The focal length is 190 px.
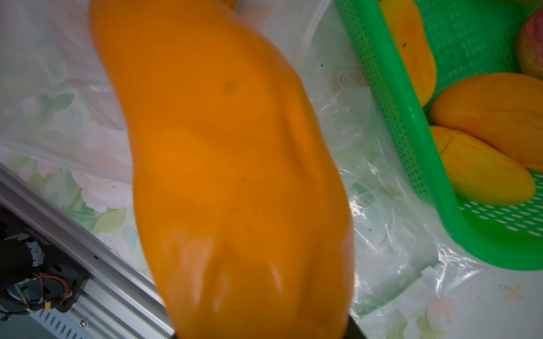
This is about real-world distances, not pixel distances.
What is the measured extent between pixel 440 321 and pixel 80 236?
1.729 feet

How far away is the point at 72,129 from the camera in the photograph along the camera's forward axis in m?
0.282

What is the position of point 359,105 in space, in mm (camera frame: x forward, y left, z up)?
(244, -120, 86)

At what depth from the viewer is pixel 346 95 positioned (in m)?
0.245

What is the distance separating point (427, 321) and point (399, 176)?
0.613 feet

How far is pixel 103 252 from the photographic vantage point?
29.0 centimetres

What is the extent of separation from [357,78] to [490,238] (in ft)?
0.665

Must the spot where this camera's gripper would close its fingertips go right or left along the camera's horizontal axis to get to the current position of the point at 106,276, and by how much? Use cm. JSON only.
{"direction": "left", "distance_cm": 24.7}

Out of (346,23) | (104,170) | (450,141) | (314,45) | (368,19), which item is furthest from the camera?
(104,170)

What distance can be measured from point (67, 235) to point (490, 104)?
55.9cm

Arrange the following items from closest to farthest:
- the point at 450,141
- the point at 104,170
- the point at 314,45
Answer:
the point at 450,141 → the point at 314,45 → the point at 104,170

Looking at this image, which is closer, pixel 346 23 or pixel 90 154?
pixel 346 23

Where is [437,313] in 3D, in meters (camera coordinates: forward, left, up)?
(0.252, -0.227, -0.169)

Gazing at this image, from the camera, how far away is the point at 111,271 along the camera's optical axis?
29.1 centimetres

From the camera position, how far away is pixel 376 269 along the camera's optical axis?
0.828 feet

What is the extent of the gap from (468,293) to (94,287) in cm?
53.4

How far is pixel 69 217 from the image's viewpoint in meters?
0.291

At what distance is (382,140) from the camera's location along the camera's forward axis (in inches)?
9.49

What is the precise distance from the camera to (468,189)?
20.2cm

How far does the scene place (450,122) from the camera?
20.5 cm

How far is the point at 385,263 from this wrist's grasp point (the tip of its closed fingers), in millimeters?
227

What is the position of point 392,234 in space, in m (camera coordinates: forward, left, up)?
(0.245, -0.163, -0.069)

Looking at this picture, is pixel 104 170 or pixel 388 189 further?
pixel 104 170

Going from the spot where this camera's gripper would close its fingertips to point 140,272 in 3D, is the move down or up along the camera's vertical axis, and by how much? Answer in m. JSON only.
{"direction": "down", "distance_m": 0.084}

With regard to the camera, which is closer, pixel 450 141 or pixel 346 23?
pixel 450 141

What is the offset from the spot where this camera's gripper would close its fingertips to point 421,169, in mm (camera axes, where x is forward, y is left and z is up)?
(66, -131, 57)

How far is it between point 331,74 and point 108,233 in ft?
1.259
